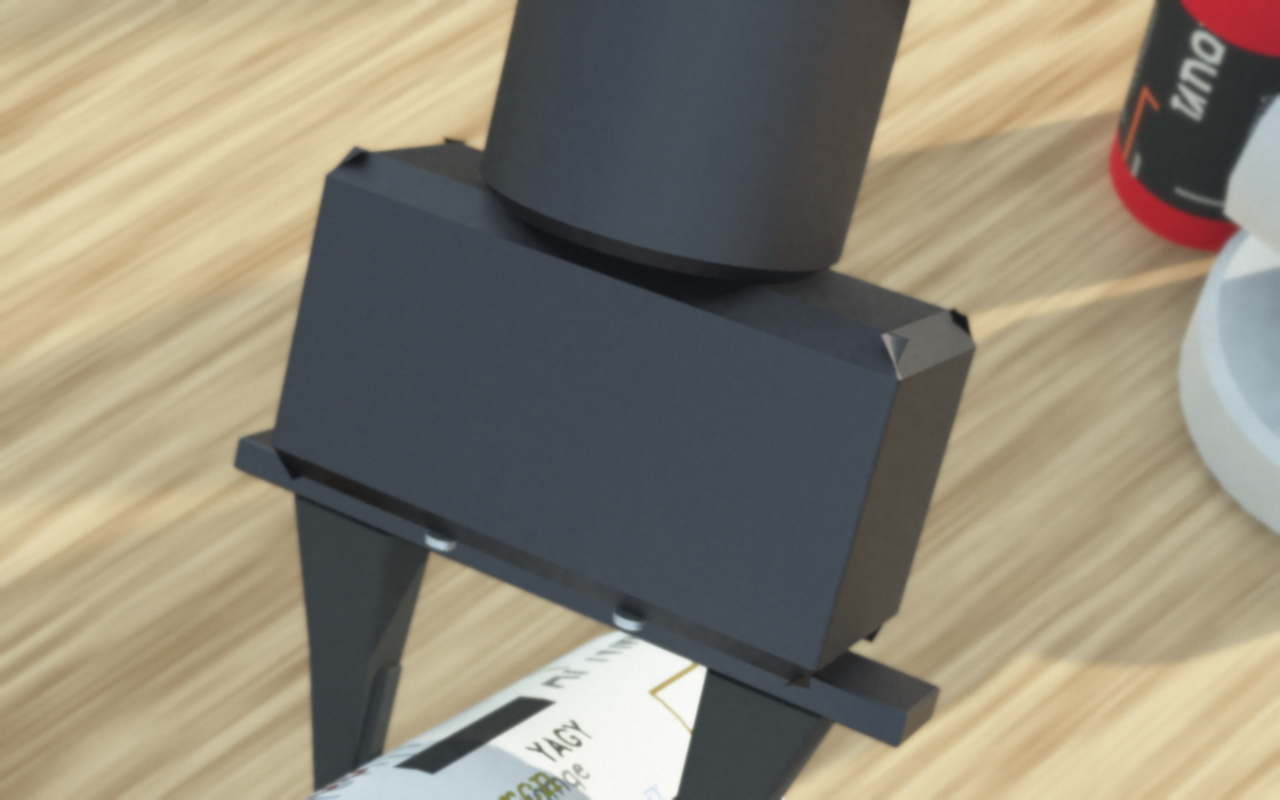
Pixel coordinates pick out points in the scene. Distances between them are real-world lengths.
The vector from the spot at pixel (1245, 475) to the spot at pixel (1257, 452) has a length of 13 mm.
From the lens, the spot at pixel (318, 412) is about 358 mm away.
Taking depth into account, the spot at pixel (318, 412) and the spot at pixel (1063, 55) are 418 mm apart.
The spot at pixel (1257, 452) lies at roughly 608 mm from the camera.
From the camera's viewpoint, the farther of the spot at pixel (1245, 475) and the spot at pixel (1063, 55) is the spot at pixel (1063, 55).
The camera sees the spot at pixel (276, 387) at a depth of 650 mm.
